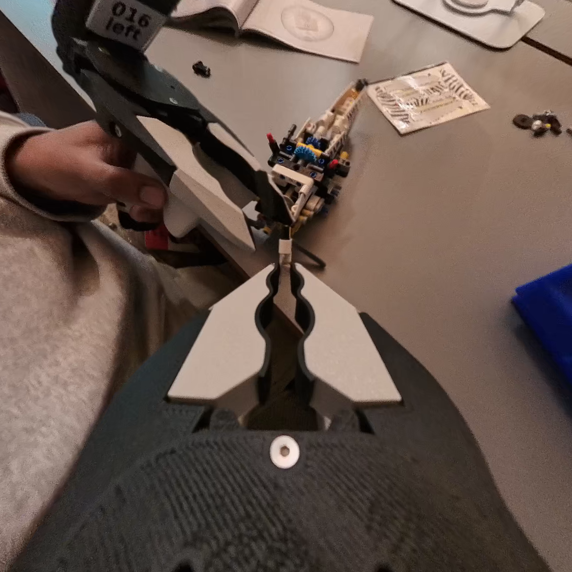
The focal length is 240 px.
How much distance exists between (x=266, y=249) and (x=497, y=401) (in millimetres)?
245

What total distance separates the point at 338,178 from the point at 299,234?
88mm

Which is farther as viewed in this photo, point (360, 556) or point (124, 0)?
point (124, 0)

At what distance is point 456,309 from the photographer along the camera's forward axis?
22.9 cm

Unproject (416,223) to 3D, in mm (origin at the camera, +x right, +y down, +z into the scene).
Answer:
(142, -68, 262)

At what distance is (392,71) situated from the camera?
35.0 centimetres

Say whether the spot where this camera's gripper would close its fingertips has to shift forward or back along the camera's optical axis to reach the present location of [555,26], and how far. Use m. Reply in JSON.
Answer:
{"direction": "forward", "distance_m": 0.244}

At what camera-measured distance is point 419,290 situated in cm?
23.6

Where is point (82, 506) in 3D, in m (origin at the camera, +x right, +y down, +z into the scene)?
(-0.038, 0.042, 0.045)

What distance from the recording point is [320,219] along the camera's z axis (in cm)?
26.2

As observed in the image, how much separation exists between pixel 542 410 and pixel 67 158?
417mm

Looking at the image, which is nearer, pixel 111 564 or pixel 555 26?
pixel 111 564

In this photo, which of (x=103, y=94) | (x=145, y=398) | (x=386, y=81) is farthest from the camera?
(x=386, y=81)

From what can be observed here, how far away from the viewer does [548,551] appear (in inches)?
6.68

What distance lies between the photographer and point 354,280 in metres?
0.238

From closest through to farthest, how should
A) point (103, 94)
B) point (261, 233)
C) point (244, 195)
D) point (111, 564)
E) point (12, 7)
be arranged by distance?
point (111, 564) → point (103, 94) → point (244, 195) → point (261, 233) → point (12, 7)

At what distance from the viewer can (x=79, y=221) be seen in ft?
0.741

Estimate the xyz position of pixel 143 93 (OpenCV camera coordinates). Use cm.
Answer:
(-8.8, -12.0, 14.9)

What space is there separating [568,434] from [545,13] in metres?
0.649

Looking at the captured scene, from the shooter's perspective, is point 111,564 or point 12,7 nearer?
point 111,564

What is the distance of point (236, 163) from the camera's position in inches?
7.55

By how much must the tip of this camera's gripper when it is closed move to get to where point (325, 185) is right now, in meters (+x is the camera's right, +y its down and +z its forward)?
(0.036, -0.079, 0.071)

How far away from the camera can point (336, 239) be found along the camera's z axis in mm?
254

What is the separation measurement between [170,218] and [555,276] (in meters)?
0.286

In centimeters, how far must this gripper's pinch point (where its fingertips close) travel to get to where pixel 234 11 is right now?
43.5

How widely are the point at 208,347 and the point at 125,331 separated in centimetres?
17.7

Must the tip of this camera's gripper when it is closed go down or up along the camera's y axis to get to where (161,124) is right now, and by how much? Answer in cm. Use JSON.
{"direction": "up", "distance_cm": 8.7}
